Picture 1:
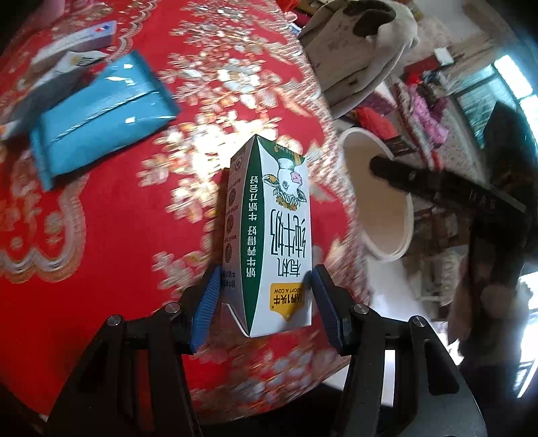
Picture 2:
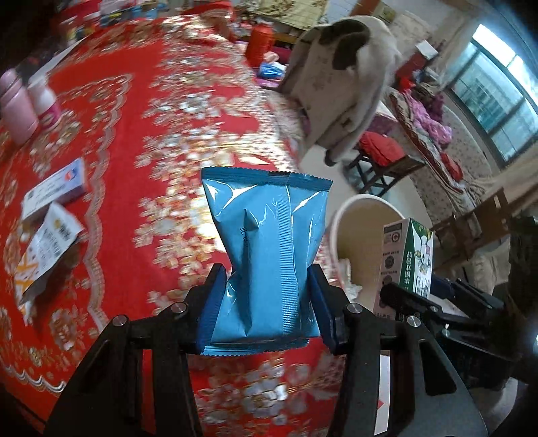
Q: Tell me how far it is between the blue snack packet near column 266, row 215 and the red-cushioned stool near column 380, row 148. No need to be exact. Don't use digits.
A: One hundred thirty-nine centimetres
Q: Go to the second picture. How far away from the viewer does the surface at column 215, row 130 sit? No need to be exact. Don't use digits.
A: Twenty-seven centimetres
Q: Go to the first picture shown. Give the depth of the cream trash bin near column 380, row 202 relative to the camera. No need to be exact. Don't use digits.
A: Forty-six centimetres
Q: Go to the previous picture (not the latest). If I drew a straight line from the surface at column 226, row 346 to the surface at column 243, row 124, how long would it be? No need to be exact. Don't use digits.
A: Eighteen centimetres
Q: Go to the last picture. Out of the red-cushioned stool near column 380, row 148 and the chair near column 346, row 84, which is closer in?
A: The chair
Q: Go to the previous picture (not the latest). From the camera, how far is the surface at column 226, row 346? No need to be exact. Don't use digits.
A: Thirteen centimetres
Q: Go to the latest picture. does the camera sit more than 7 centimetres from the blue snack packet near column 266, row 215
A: Yes
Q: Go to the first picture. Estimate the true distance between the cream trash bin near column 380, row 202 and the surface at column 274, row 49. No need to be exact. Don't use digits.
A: Forty-two centimetres
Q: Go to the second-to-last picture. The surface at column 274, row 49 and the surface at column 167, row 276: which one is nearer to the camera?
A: The surface at column 167, row 276
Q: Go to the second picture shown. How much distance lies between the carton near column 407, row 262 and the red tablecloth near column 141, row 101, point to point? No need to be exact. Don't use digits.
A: Forty-two centimetres
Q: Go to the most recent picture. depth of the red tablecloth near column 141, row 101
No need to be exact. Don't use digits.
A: Twenty-six centimetres
